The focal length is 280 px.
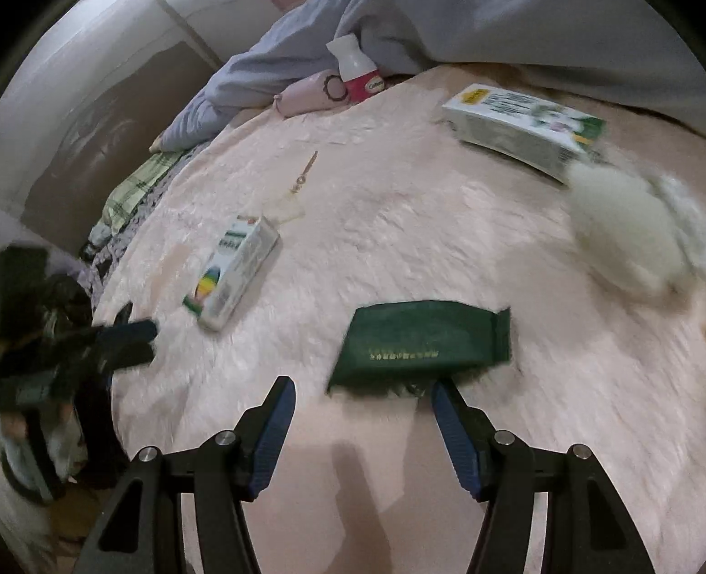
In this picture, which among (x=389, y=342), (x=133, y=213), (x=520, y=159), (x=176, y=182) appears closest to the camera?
(x=389, y=342)

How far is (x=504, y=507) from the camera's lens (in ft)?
0.137

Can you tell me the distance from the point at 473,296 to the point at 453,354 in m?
0.044

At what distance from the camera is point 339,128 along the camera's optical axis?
0.290 meters

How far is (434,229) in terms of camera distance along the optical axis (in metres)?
0.170

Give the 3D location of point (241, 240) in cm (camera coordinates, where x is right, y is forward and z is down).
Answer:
(-9.7, 22.8, -4.2)

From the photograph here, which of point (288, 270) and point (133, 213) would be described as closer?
point (288, 270)

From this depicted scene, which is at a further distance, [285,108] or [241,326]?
[285,108]

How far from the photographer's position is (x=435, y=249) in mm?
162

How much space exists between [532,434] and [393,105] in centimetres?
30.6

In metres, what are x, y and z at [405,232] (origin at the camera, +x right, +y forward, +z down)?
(0.034, 0.180, -0.036)

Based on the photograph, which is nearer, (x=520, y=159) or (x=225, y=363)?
(x=520, y=159)

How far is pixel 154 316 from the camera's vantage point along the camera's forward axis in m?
0.289

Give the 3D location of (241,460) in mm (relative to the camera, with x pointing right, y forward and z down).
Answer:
(-33, 64, 49)

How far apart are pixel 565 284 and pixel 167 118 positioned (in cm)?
180.8

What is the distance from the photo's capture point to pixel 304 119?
0.368 metres

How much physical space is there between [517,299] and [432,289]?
47 millimetres

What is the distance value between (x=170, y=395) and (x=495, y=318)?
0.872 feet

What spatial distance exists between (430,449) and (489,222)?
13.1 centimetres

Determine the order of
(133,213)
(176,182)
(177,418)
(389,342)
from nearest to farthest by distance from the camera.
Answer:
(389,342) < (177,418) < (176,182) < (133,213)

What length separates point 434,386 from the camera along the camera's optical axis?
0.109m

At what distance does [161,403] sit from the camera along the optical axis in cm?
20.7

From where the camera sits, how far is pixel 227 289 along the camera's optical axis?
0.715ft
